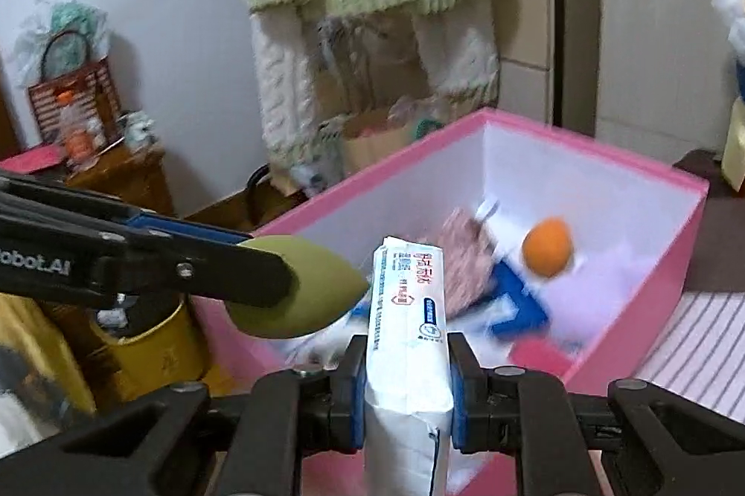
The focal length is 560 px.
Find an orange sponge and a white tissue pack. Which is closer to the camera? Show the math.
Orange sponge: pixel (548, 250), depth ≈ 43.2 cm
White tissue pack: pixel (408, 371), depth ≈ 11.8 cm
Comparison: 11.8 < 43.2
Answer: white tissue pack
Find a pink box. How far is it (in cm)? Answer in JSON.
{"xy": [615, 196], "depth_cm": 40.9}
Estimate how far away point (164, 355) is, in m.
1.105
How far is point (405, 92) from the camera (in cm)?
151.8
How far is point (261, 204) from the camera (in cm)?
177.9
